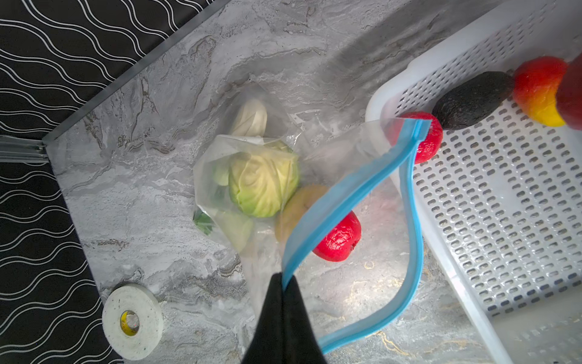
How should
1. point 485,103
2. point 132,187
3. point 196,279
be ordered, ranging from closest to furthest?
point 485,103 → point 196,279 → point 132,187

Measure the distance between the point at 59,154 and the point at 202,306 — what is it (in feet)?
1.333

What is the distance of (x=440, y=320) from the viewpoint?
0.278 meters

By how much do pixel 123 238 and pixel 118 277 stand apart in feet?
0.227

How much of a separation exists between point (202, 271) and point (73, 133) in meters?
0.366

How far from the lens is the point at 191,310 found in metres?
0.350

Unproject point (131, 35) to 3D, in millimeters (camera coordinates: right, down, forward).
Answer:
(-275, -223, 361)

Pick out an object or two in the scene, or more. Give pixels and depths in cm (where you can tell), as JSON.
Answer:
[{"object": "avocado", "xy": [472, 99], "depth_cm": 22.9}, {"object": "cabbage", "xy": [262, 182], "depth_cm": 24.3}, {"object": "fruit", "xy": [338, 239], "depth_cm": 20.0}, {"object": "zip-top bag", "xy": [352, 157]}]

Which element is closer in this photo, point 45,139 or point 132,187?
point 132,187

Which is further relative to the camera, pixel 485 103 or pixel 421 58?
pixel 485 103

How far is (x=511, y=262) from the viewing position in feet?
0.857

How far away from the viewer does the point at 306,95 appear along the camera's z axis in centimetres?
31.8

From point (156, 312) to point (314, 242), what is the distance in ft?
1.347

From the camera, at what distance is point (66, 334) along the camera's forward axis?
37.4cm

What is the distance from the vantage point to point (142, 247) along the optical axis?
37.1 cm

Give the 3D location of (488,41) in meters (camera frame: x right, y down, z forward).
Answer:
(0.199, -0.118, 0.200)

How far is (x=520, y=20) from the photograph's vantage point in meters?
0.191

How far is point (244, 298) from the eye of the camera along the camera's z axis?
0.332m
